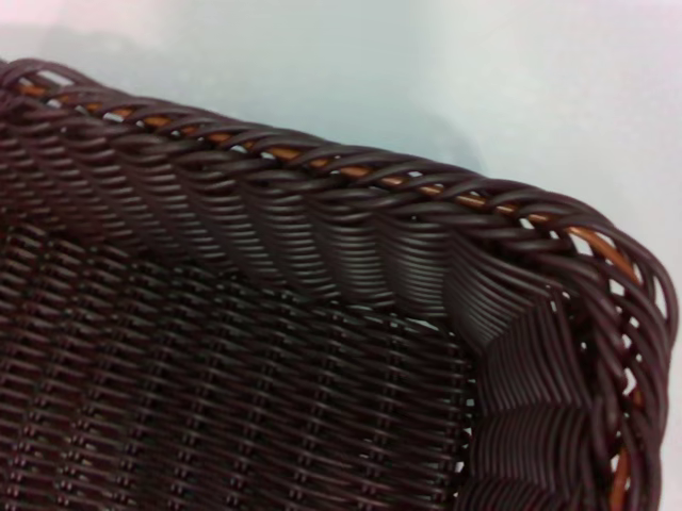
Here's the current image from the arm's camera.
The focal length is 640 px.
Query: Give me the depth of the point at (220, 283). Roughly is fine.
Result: 10 in
